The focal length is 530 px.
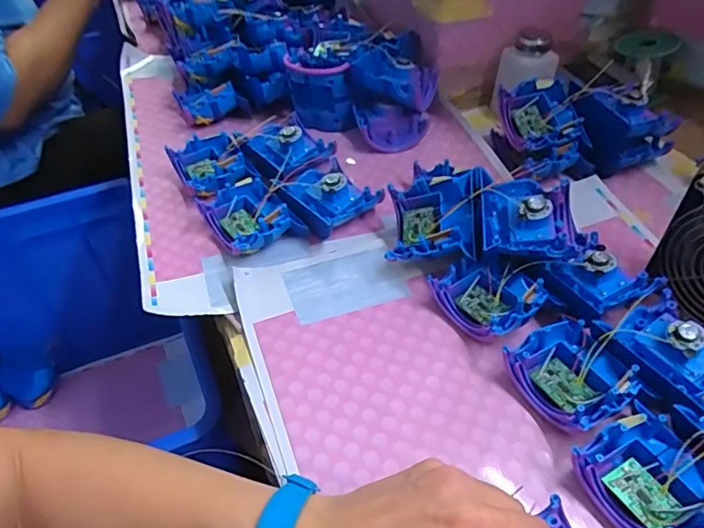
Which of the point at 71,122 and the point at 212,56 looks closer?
the point at 212,56

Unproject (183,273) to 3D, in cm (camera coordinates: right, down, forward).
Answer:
(-16.7, 1.1, 52.1)

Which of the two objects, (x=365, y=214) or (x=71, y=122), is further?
(x=71, y=122)

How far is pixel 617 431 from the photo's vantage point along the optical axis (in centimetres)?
35.7

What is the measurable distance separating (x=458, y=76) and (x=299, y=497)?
0.566 m

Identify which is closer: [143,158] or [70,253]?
[143,158]

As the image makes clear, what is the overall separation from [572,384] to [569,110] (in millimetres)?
326

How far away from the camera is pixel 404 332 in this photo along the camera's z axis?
465 mm

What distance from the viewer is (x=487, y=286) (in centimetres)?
47.3

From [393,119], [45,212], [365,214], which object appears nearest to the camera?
[365,214]

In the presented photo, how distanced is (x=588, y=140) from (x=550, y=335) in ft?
0.880

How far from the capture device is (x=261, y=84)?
2.209 ft

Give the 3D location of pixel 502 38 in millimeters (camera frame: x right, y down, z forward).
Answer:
(181, -271, 680)

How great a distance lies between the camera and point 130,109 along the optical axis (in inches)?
29.11

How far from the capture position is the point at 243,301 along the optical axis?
19.22 inches

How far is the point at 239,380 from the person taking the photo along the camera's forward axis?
1.451ft

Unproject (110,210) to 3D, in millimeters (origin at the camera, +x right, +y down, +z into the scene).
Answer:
(-379, -80, 828)

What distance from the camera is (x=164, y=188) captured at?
2.004 feet

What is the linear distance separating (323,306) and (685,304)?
1.025 feet

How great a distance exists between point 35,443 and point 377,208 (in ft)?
1.245

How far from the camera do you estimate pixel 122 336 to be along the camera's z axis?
942 mm

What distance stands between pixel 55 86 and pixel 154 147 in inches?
17.23

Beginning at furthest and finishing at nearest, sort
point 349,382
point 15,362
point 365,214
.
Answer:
point 15,362
point 365,214
point 349,382
